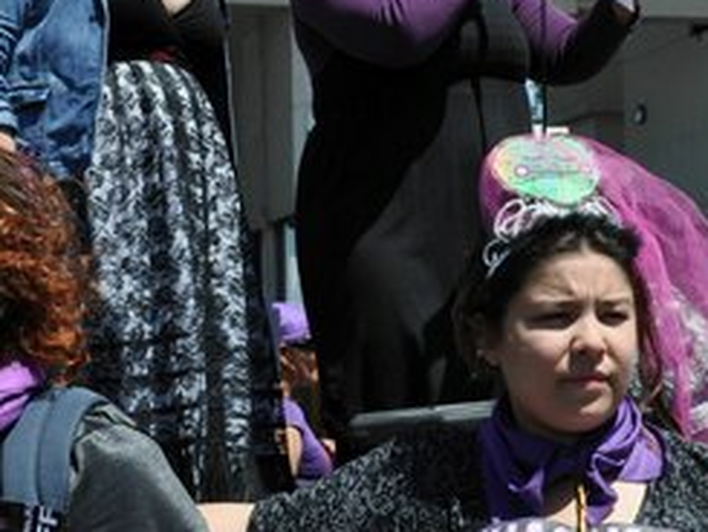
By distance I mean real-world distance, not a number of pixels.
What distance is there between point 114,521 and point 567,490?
2.13 ft

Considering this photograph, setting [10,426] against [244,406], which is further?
[244,406]

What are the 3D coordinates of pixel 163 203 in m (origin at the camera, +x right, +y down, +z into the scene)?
(-0.31, -0.10, 3.04)

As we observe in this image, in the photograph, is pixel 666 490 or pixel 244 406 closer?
pixel 666 490

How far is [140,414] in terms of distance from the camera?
294cm

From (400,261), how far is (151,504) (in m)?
1.23

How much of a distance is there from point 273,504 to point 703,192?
17.0m

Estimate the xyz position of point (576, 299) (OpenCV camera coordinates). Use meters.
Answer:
(0.29, 0.04, 2.47)

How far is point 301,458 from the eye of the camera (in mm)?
5019

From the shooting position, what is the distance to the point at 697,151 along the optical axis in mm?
19314

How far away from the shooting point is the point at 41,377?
223cm

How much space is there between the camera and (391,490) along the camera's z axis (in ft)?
8.11

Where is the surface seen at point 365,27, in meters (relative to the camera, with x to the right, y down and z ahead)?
(0.02, -0.40, 3.18)

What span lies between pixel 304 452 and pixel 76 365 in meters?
2.95

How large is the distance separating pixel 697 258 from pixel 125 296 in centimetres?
94

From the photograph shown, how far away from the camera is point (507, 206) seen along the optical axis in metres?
2.83

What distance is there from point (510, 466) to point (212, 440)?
2.23 feet

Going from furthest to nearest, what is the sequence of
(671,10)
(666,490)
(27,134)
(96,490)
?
(671,10)
(27,134)
(666,490)
(96,490)

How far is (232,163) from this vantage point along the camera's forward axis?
320cm

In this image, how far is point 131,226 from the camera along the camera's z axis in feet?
9.89

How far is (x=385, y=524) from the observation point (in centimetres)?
245

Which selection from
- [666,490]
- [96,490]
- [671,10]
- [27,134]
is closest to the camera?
[96,490]
